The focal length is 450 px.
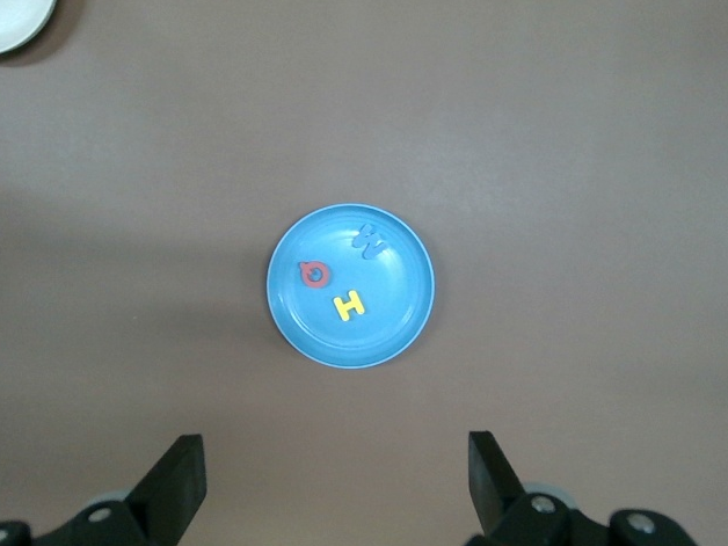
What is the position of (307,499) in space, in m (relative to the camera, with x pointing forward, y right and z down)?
(0.593, -0.075, 0.301)

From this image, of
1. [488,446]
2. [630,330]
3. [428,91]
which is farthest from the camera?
[630,330]

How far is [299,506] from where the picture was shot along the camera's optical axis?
594 millimetres

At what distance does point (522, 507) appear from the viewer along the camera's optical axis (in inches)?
4.12

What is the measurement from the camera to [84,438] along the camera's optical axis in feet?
1.913

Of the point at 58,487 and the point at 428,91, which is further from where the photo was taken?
the point at 58,487

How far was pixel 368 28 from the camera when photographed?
0.517 metres

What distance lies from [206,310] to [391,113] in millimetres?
329

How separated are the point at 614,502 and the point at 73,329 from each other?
2.434ft

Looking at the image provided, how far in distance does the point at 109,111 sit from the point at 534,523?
60.3 centimetres

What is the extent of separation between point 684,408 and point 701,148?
329mm

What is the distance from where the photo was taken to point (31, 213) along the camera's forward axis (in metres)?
0.546

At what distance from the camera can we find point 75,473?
589mm

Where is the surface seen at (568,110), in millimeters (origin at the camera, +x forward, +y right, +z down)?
(527, 242, -192)

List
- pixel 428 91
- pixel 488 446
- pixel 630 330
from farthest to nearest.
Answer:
pixel 630 330 > pixel 428 91 > pixel 488 446

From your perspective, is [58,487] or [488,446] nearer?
[488,446]

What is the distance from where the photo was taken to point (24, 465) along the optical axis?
588 mm

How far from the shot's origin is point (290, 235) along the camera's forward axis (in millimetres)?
525

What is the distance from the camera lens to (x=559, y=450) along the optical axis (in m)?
0.581

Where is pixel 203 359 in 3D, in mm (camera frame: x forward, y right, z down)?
(568, -203, 110)

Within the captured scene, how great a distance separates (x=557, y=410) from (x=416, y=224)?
303 millimetres

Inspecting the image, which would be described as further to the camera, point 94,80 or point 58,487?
point 58,487

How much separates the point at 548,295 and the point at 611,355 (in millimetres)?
116
